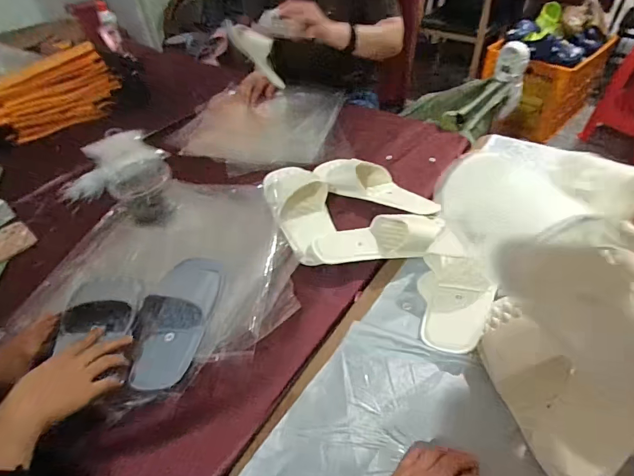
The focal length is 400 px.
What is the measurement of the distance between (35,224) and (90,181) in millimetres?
141

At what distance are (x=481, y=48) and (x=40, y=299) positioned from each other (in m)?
2.320

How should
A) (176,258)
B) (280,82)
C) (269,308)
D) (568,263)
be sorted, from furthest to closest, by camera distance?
(280,82)
(176,258)
(269,308)
(568,263)

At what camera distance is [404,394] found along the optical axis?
0.538 m

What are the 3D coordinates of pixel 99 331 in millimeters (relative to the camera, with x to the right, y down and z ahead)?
(-307, 133, 583)

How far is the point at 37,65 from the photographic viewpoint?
1.187 m

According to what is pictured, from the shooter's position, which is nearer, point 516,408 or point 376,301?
point 516,408

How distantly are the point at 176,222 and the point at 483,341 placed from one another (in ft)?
1.935

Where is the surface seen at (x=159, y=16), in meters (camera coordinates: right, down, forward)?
(-0.852, -1.208, 2.228)

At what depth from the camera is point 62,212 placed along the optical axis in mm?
849

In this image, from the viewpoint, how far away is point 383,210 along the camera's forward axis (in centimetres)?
82.4

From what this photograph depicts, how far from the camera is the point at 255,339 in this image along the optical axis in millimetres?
589

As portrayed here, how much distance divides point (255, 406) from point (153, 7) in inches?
92.05

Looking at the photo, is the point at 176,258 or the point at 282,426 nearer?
the point at 282,426

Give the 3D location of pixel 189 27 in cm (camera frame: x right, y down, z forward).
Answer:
(-72.9, -120.9, 234.4)

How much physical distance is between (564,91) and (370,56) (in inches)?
53.03

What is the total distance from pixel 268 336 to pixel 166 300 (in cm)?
17.9

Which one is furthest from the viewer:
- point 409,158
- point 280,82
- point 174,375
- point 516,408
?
point 280,82

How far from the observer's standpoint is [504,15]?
6.918ft

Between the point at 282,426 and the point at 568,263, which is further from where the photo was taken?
the point at 282,426

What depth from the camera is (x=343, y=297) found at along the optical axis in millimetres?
661

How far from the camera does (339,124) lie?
1.034m

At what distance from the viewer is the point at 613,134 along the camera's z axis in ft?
6.593
